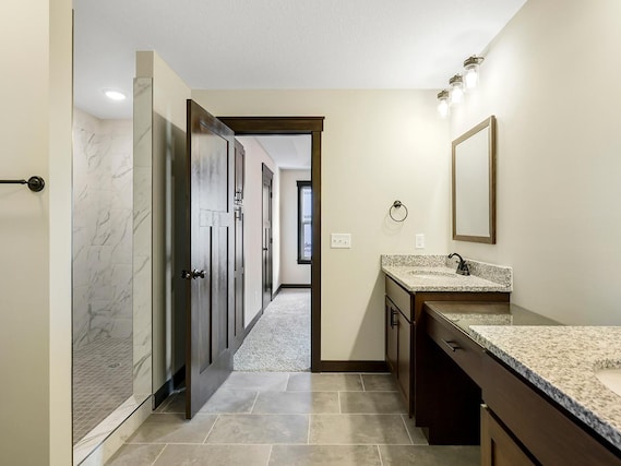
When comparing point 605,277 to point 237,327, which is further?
point 237,327

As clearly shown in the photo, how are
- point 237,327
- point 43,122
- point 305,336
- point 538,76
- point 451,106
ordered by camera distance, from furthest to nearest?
point 305,336 → point 237,327 → point 451,106 → point 538,76 → point 43,122

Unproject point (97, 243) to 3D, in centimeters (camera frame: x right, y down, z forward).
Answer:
(-222, 11, 352)

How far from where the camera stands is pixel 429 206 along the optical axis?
9.42ft

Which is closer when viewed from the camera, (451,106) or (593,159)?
(593,159)

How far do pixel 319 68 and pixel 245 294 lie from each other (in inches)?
94.5

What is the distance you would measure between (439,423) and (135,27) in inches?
117

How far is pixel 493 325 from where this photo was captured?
135 centimetres

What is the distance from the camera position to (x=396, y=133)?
287cm

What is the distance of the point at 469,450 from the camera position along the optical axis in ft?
6.10

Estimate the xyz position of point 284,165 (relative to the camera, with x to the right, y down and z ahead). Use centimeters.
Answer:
(-50, -129, 641)

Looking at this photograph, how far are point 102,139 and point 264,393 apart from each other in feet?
10.1

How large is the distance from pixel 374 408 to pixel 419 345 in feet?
2.29

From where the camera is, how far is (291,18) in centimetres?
195

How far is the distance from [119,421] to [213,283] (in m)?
0.98

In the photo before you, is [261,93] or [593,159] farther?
[261,93]

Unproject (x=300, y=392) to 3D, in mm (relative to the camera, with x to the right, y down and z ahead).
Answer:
(-73, 1194, 2515)

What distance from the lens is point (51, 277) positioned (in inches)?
51.2

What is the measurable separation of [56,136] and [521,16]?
7.78 feet

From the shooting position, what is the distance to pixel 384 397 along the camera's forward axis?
95.4 inches

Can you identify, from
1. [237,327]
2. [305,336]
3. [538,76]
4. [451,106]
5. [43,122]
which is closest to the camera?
[43,122]

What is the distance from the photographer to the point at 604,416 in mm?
600

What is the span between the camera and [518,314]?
161 cm
